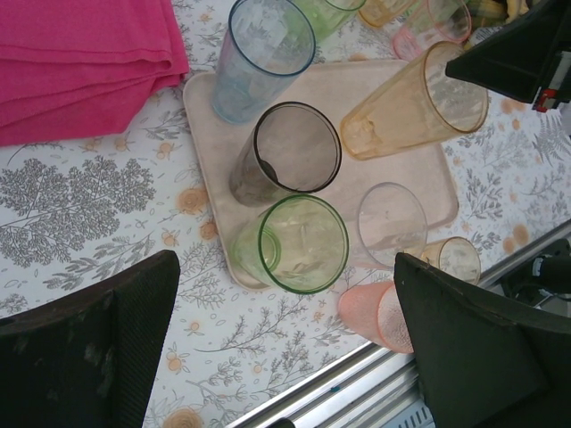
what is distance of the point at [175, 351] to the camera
15 inches.

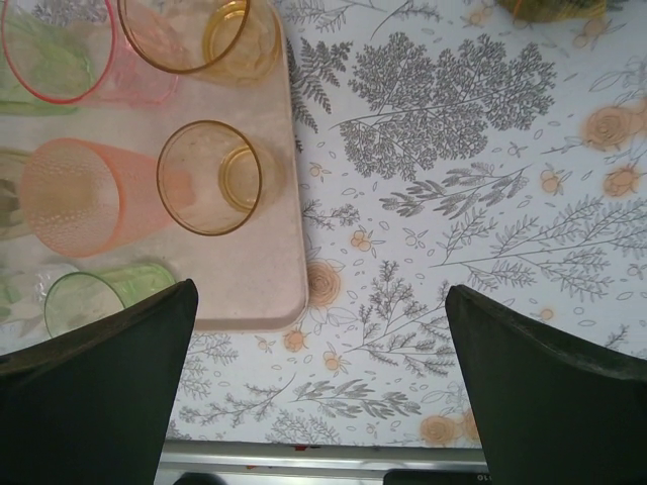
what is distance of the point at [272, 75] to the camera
12 inches.

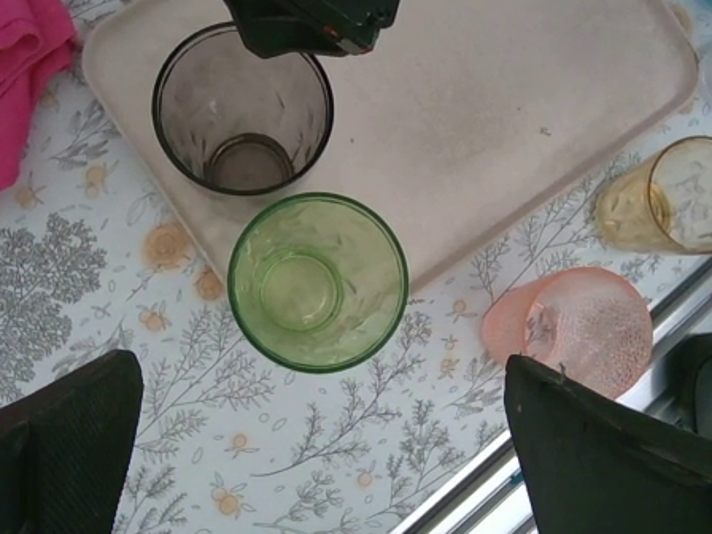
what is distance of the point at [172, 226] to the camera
16 inches.

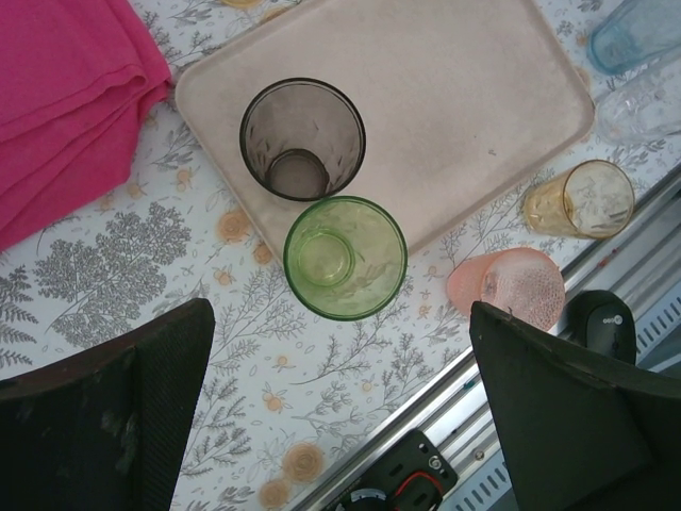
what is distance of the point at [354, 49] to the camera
17 inches.

